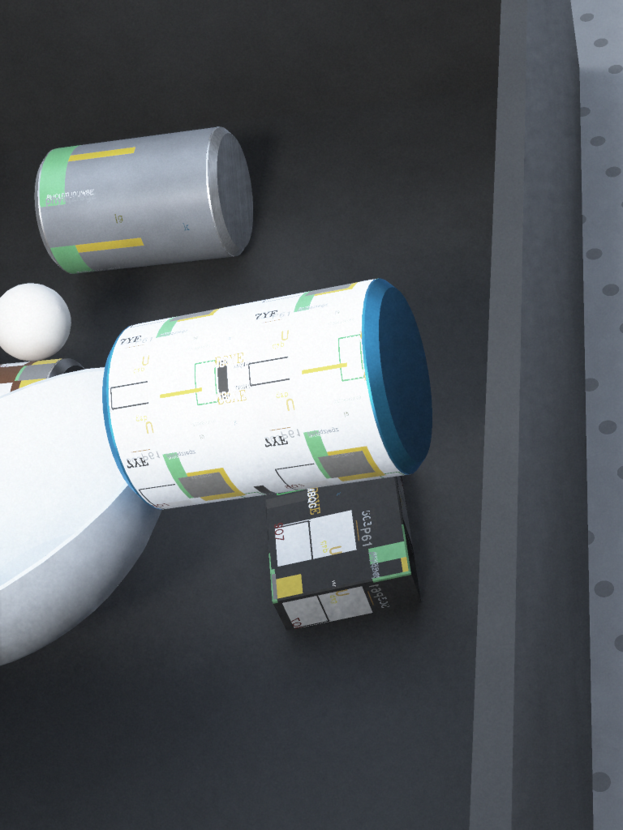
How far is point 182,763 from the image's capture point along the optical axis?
634mm

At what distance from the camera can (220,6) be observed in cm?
85.7

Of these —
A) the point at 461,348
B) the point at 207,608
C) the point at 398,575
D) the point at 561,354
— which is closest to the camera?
the point at 561,354

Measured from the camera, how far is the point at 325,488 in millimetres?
679

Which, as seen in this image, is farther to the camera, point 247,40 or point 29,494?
point 247,40

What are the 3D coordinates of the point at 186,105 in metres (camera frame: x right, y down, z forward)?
(-0.080, -0.199, 0.919)

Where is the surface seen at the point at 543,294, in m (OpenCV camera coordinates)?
(0.088, -0.045, 0.539)

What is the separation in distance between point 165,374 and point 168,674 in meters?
0.195

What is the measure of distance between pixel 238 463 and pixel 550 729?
15.0 centimetres

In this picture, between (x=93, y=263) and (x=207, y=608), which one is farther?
(x=93, y=263)

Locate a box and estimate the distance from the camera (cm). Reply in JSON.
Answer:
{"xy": [340, 551], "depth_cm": 65.3}

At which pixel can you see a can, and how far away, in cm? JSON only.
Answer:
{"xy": [269, 396], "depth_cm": 51.1}

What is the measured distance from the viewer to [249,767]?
625 mm

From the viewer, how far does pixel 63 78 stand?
0.912 m

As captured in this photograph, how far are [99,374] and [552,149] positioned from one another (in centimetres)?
23.1

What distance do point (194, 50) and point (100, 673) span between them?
407mm

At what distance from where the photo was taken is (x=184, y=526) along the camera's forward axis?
720 mm

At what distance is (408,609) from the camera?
656 millimetres

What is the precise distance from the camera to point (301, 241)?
83.5cm
